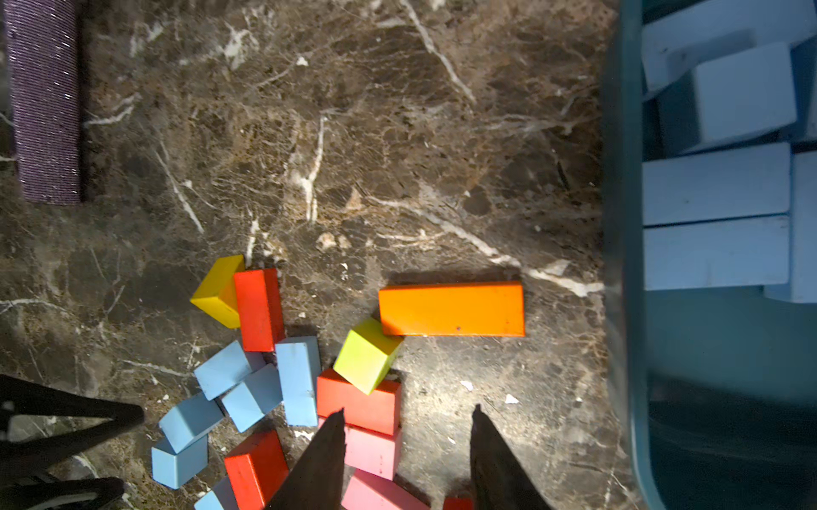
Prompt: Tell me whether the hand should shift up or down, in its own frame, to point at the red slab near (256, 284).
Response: For pointing at the red slab near (256, 284), the required vertical shift in the gripper frame is down.

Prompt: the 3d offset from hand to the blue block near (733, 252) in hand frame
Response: Move the gripper 15.0 centimeters to the right, 3.3 centimeters up and 5.8 centimeters forward.

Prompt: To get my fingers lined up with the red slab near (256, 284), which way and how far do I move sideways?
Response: Something like 11.4 centimeters to the left.

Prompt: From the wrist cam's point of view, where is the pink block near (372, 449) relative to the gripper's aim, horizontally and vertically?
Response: That's 2.3 centimeters to the left and 10.9 centimeters down.

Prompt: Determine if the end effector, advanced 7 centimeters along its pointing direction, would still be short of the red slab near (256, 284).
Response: Yes

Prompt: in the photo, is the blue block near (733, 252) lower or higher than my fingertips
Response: The blue block near (733, 252) is higher in the photo.

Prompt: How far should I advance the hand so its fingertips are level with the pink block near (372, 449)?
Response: Looks like 6.1 centimeters.

